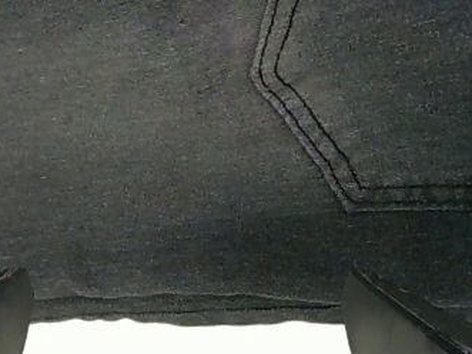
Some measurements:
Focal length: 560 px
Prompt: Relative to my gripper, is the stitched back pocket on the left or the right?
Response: right

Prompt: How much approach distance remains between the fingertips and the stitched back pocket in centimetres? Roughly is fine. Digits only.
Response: 7

